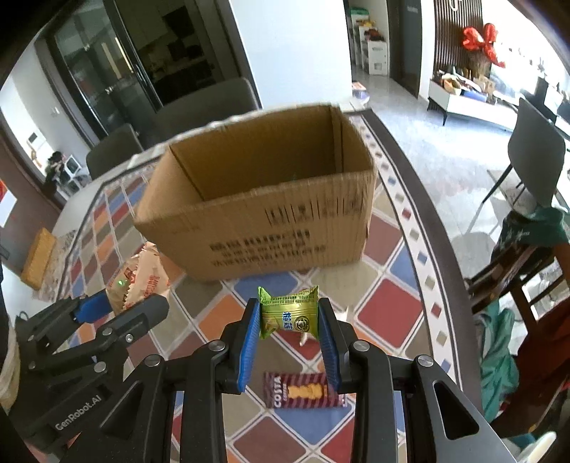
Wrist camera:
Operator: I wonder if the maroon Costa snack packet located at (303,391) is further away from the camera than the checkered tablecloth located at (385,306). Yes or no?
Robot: no
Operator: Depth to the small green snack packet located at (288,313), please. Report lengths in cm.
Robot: The small green snack packet located at (288,313) sits about 10.6 cm away.
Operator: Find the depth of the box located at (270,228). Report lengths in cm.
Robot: 19.7 cm.
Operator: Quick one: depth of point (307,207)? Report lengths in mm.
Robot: Depth: 177 mm.
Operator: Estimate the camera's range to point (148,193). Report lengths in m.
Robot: Maybe 0.206 m.
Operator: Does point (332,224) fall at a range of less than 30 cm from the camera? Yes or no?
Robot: yes
